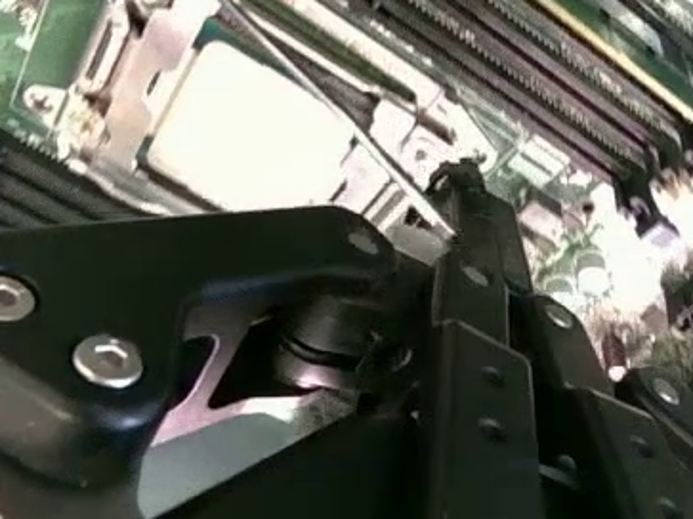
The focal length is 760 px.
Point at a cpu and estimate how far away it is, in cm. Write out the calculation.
Pixel: (254, 121)
Edges: (172, 96), (336, 190)
Span in pixels = √((336 − 172)² + (190 − 96)²) = 189 px
Real span ≈ 4.5 cm
Depth = focal length × real span ÷ span in pixels = 760 × 4.5 ÷ 189 = 18.1 cm
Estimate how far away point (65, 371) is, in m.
0.071
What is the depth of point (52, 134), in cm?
19.8
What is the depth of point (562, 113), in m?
0.175
